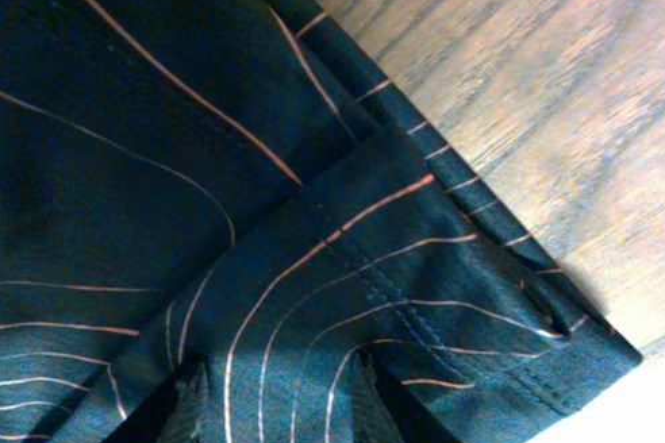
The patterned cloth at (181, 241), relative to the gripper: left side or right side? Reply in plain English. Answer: I'm going with left.
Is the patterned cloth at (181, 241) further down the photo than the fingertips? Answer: No.
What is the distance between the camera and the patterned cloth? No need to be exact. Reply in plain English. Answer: I'd estimate 4 inches.
